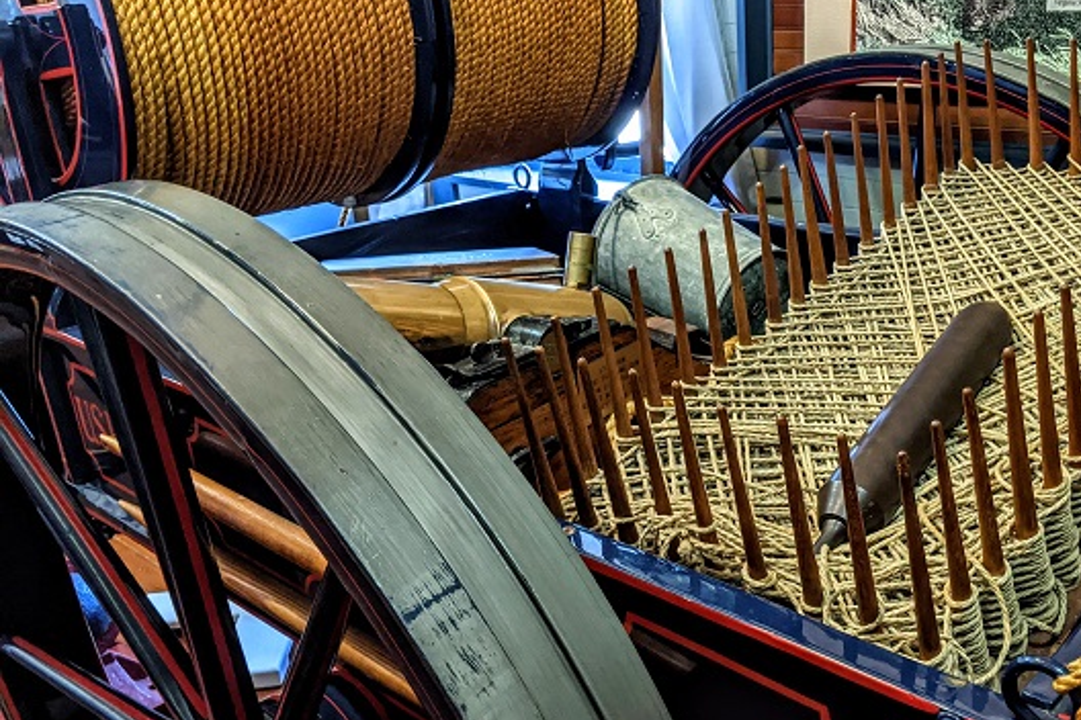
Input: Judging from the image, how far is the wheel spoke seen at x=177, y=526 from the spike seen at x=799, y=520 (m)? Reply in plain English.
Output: Roughly 0.62 m in a straight line.
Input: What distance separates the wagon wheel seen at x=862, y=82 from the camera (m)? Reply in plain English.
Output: Estimated at 3.12 m.
